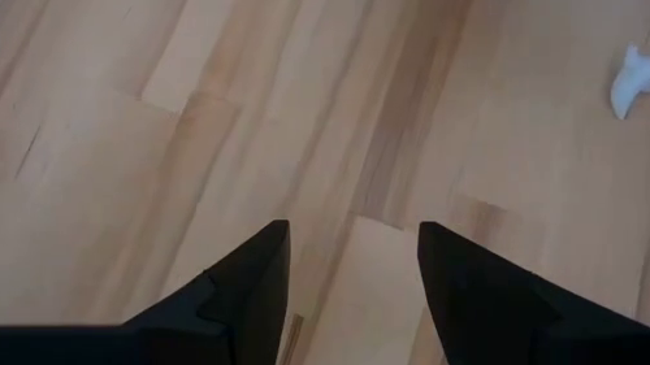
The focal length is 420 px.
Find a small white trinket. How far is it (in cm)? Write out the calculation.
Location: (640, 70)
Endpoints: (621, 118), (647, 57)
Span in pixels = sqrt((647 - 621)**2 + (118 - 57)**2) = 66 px
Physical span ~ 3.3 cm
Distance = focal length * physical span / span in pixels = 420 * 3.3 / 66 = 21.0 cm
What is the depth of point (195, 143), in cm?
20.2
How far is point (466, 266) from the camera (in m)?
0.080
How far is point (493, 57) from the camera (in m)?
0.217
